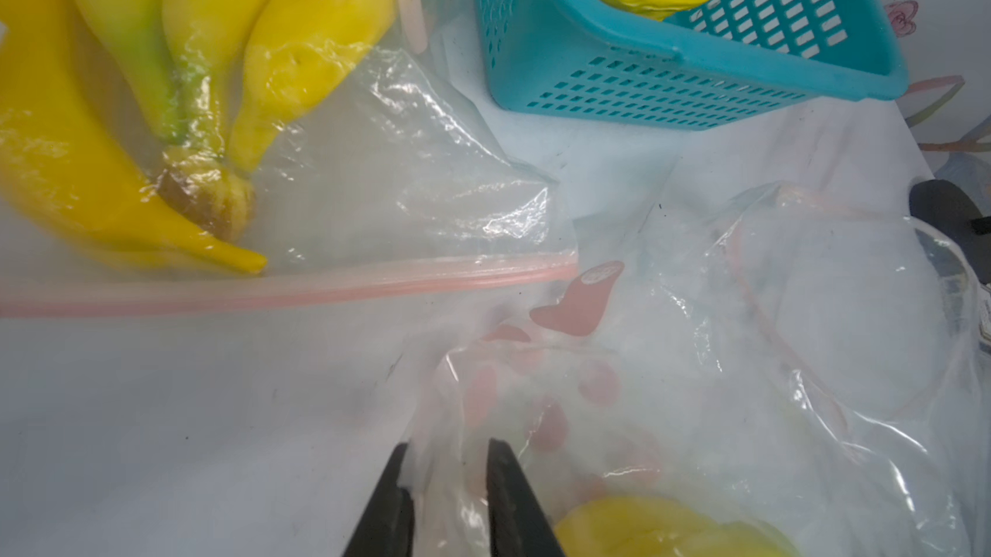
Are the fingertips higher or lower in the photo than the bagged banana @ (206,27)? lower
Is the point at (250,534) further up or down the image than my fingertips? down
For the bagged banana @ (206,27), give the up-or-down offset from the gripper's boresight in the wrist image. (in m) up 0.089 meters
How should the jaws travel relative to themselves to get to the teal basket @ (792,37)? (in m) right 0.236 meters, up 0.084 meters, forward 0.242 meters
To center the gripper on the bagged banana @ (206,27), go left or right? left
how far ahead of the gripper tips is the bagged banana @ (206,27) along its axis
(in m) approximately 0.071 meters
